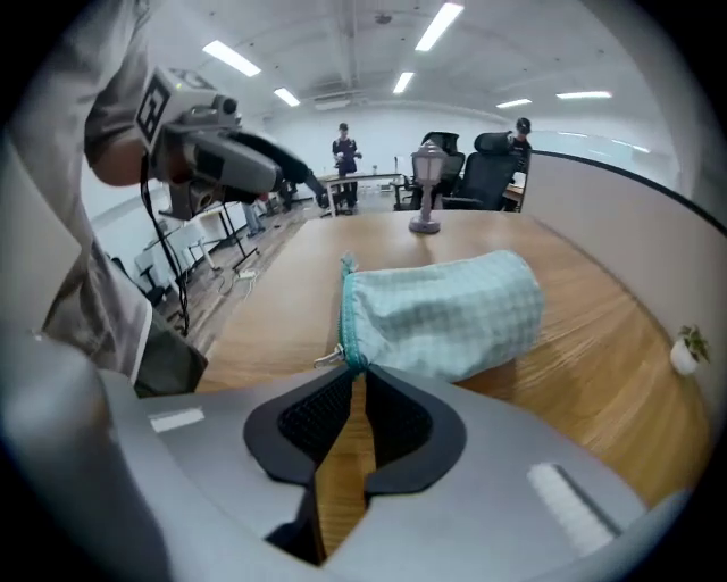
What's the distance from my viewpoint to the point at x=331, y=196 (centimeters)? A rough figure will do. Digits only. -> 272
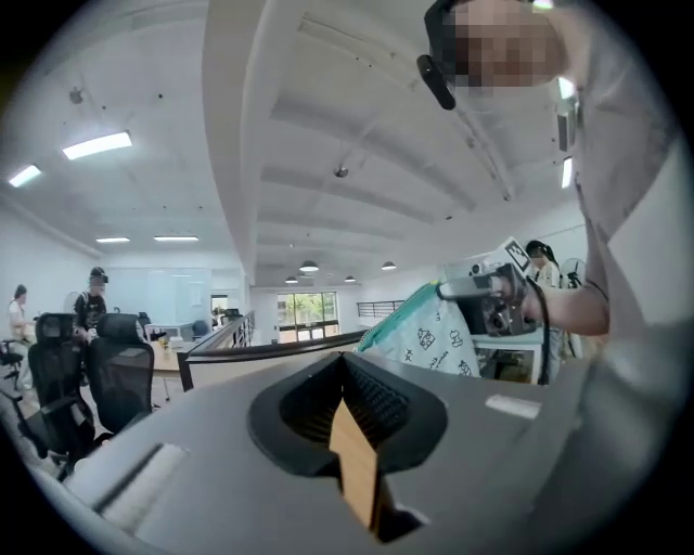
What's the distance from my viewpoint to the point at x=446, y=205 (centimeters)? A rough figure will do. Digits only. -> 446
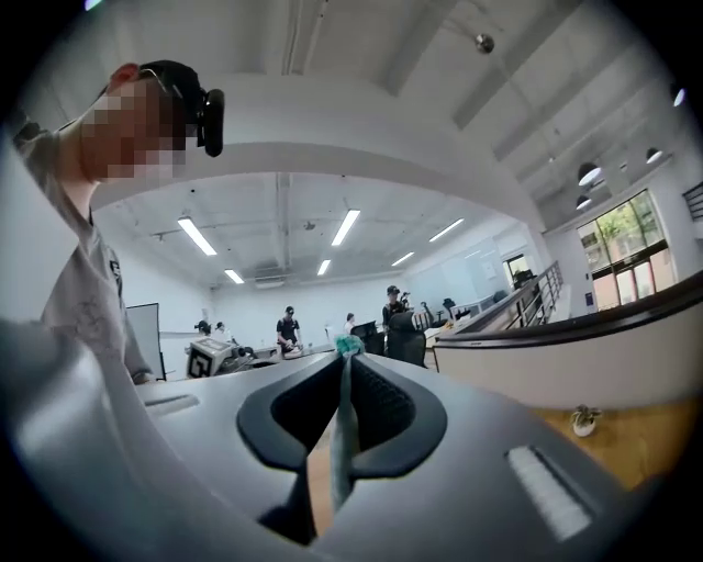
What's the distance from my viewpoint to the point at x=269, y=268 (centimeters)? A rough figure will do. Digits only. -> 552
